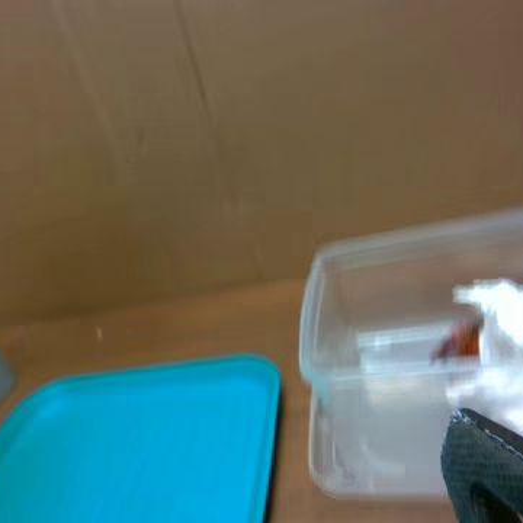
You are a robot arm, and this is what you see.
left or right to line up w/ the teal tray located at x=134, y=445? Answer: left
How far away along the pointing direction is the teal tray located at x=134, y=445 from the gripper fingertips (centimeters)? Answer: 25.2
